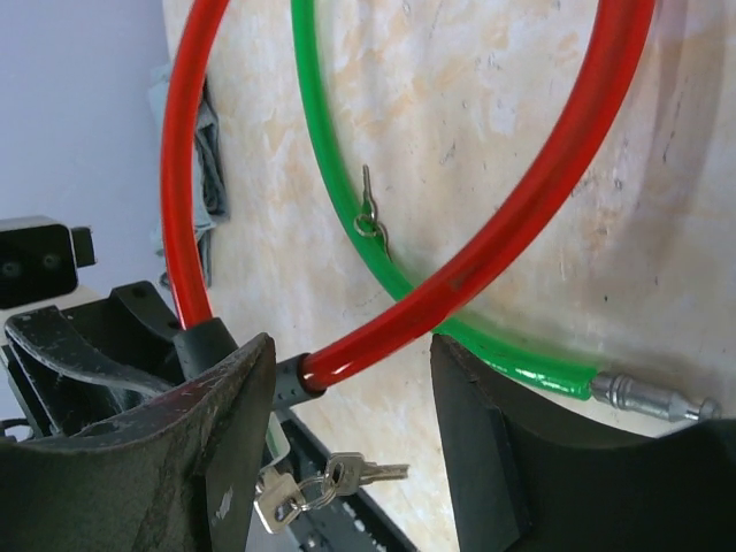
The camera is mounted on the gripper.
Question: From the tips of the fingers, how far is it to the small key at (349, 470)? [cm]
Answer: 6.4

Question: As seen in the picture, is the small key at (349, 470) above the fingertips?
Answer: no

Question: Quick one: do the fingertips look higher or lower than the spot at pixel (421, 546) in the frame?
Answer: higher

